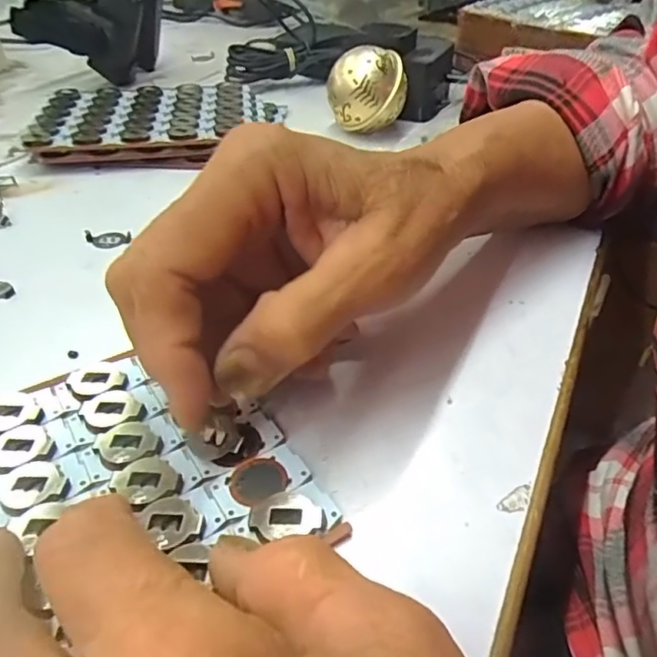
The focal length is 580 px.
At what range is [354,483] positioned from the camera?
0.19 meters

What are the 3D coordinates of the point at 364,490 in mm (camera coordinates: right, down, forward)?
(12, 53, 186)

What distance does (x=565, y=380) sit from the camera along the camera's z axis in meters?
0.22

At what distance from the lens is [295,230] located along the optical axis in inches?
7.12

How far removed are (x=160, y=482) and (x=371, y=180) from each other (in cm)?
11.6

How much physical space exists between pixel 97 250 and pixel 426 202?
18.6 cm

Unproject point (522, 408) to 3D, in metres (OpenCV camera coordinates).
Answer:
(0.072, 0.030, 0.211)

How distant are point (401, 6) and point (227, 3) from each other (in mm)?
234

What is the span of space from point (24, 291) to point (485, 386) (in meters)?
0.21

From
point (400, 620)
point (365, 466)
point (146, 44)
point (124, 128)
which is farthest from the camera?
point (146, 44)

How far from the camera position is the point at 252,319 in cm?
17.6

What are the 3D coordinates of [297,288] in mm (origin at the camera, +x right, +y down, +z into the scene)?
(-9, -12, 173)

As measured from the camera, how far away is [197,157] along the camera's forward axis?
377 mm

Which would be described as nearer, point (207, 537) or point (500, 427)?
point (207, 537)

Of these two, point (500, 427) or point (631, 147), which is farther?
point (631, 147)

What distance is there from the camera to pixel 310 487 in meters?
0.18

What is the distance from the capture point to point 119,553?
11.7cm

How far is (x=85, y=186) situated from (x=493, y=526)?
0.31 m

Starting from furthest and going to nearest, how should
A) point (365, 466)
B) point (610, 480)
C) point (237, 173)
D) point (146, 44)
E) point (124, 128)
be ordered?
point (146, 44)
point (124, 128)
point (610, 480)
point (365, 466)
point (237, 173)

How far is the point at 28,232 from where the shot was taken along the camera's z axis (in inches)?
12.48

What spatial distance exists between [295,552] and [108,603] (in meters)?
0.04

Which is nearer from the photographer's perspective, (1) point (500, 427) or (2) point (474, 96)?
(1) point (500, 427)

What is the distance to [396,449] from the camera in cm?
20.0
